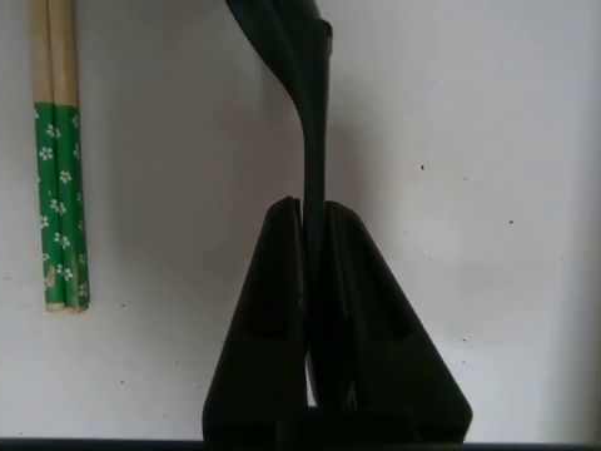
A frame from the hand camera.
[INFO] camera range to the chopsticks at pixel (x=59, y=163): 14.4 centimeters
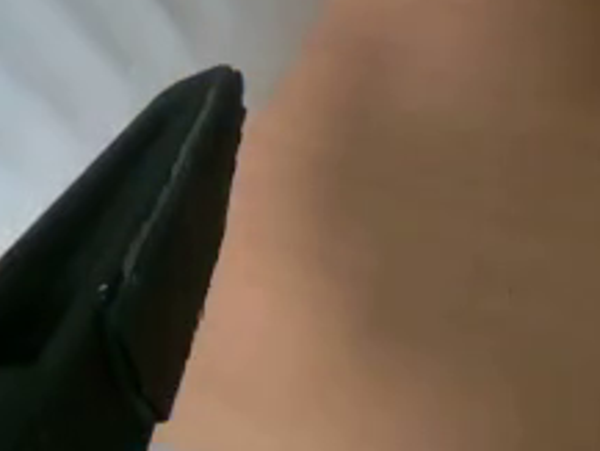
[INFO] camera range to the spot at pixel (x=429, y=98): 24.9 centimeters
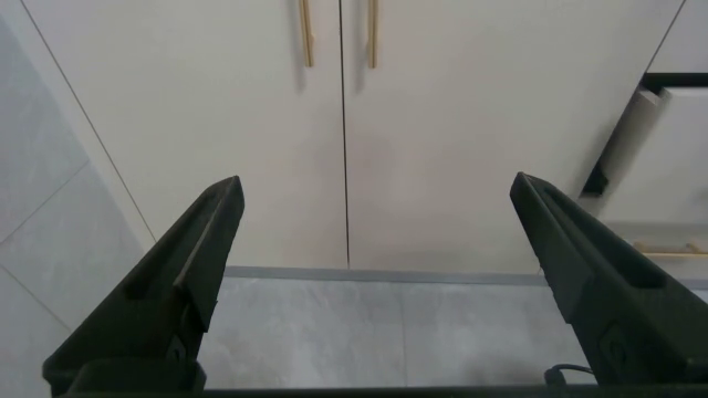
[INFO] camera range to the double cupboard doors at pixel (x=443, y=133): 56.2 centimeters
